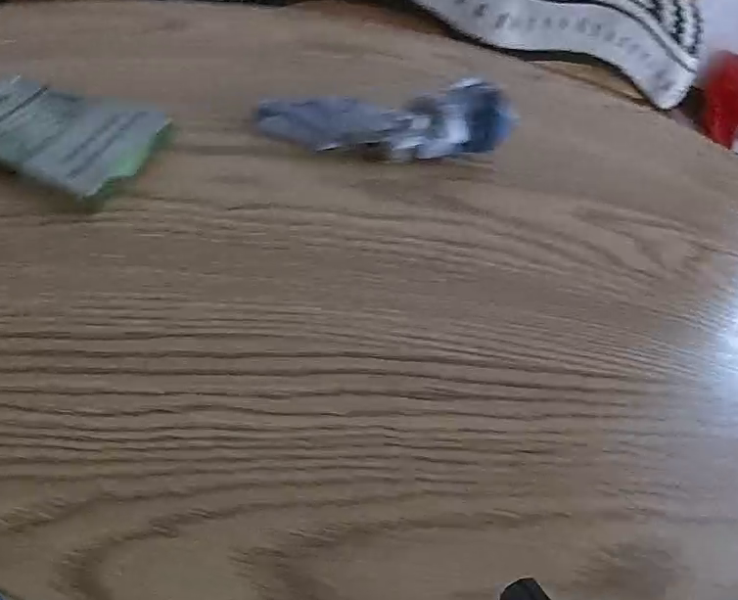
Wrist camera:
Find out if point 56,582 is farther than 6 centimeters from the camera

yes

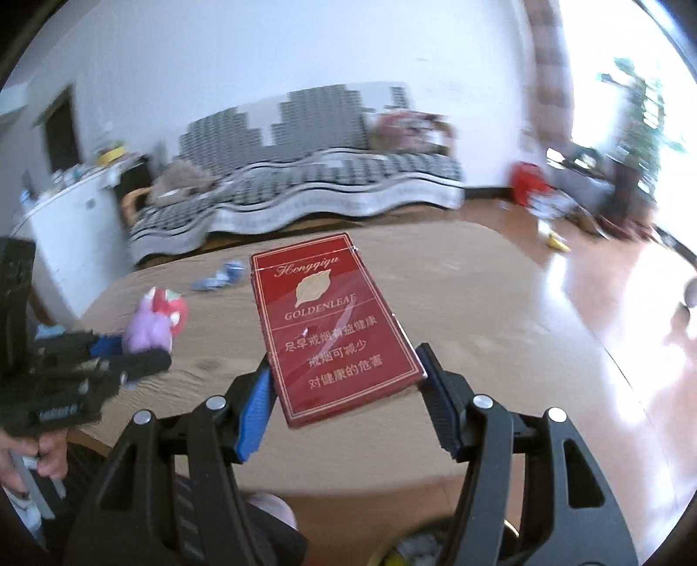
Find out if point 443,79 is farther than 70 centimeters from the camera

yes

